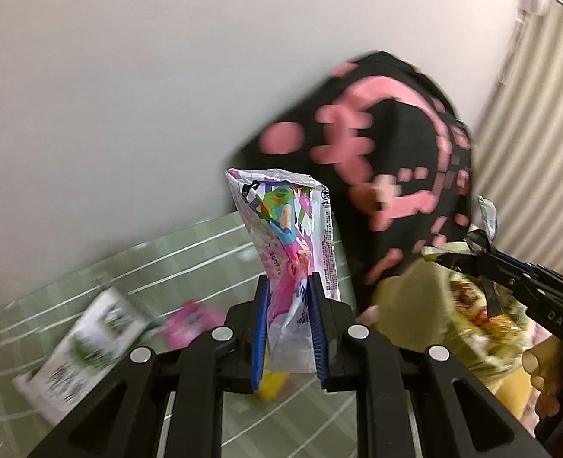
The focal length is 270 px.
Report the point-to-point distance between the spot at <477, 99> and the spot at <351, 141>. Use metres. 1.318 meters.
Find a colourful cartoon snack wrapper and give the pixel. <289, 237>
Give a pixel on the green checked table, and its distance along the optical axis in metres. <185, 258>, 0.267 meters
